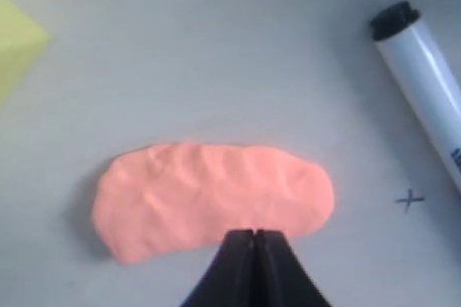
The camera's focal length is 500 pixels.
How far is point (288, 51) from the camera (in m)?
0.167
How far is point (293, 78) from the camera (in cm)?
17.0
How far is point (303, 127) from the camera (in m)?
0.175
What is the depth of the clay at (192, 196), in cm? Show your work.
Physical size ~ 8.3 cm
Opposite edges: (92, 212), (326, 175)
Apparent size = sqrt((326 - 92)**2 + (212 - 175)**2) = 237 px
Depth = focal length * physical size / apparent size = 500 * 8.3 / 237 = 17.5 cm
